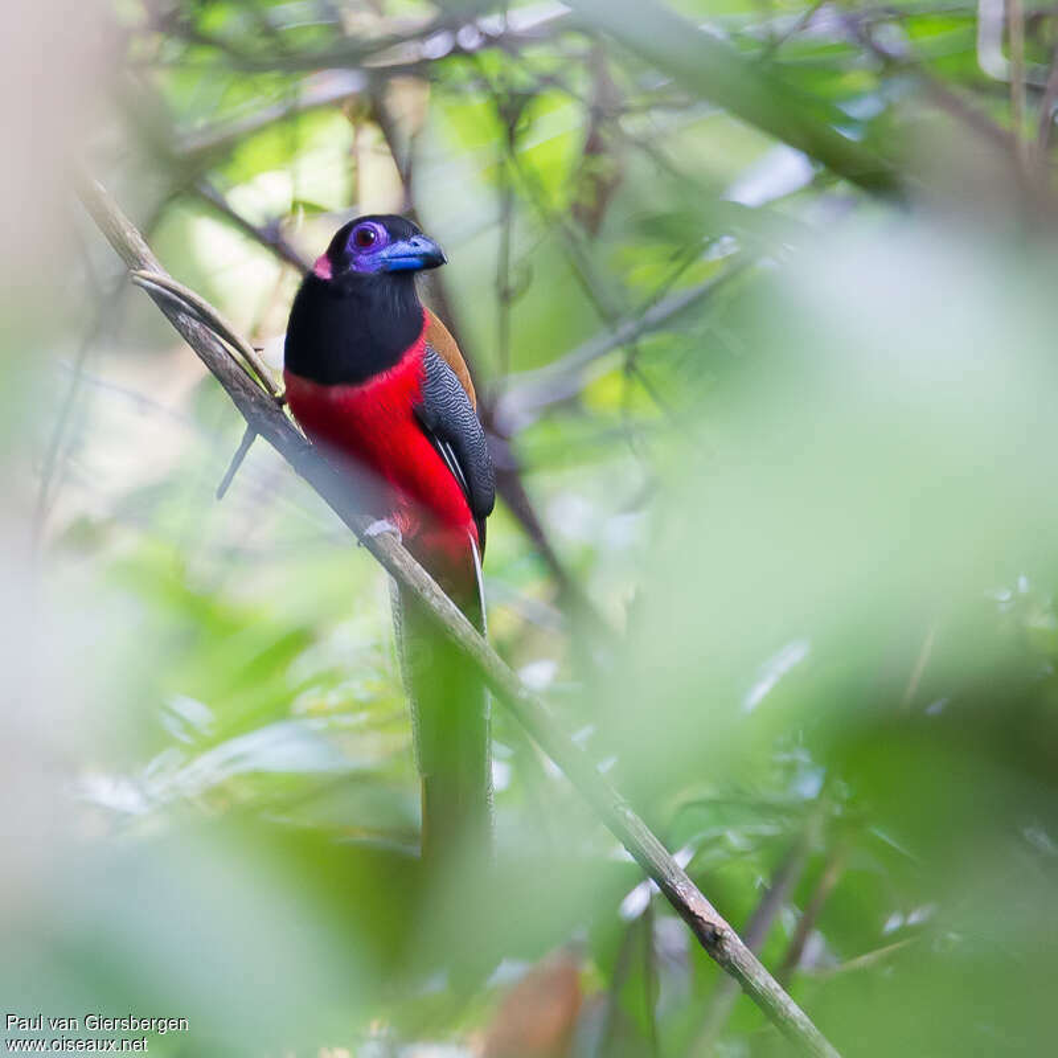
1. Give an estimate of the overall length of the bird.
approximately 0.300 metres
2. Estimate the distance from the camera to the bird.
approximately 0.966 metres
